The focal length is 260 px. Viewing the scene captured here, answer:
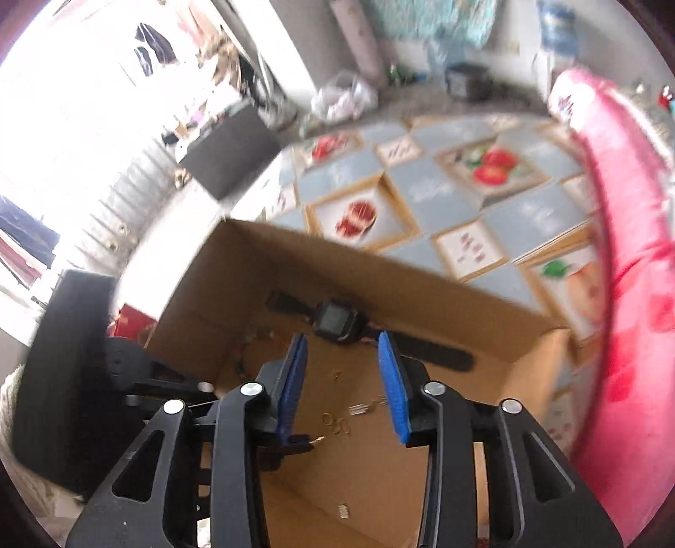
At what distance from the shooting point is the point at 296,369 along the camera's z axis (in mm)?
86

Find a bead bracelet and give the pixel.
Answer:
(244,354)

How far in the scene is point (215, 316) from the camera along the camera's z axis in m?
0.274

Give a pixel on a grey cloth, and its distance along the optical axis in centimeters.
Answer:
(442,190), 30.3 centimeters

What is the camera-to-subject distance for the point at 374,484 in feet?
0.576

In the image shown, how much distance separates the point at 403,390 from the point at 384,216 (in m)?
0.266

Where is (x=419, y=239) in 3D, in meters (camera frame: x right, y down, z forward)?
(0.084, -0.043, 0.282)

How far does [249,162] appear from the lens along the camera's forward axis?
143.1cm

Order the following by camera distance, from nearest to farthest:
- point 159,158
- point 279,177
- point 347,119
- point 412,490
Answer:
1. point 412,490
2. point 279,177
3. point 347,119
4. point 159,158

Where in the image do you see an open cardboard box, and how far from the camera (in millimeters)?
(421, 287), 162 millimeters

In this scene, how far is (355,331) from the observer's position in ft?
0.817

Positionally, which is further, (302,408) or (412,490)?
(302,408)

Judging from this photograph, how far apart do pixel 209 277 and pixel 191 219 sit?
156.4cm

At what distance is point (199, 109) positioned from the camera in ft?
4.157

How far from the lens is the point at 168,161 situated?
6.018 feet

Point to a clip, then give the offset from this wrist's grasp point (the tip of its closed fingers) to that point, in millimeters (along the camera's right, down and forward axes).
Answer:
(362, 408), offset (15, 84, 88)

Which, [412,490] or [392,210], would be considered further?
[392,210]

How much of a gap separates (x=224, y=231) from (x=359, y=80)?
1.683 meters

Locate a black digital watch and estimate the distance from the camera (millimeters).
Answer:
(337, 318), 254 millimeters

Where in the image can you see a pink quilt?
(632, 253)

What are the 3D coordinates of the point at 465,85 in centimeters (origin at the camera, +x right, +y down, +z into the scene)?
(68.1, -108.9, 105.2)

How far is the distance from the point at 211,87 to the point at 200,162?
0.720 meters

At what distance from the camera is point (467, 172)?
0.303 meters
